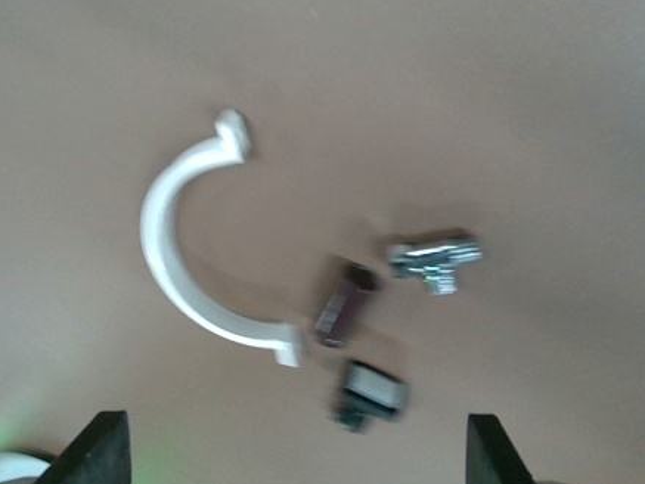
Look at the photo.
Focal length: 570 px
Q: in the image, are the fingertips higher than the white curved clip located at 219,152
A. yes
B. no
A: B. no
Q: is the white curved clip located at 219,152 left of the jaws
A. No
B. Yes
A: B. Yes
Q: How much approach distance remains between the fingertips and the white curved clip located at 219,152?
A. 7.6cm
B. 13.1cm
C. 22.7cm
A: C. 22.7cm
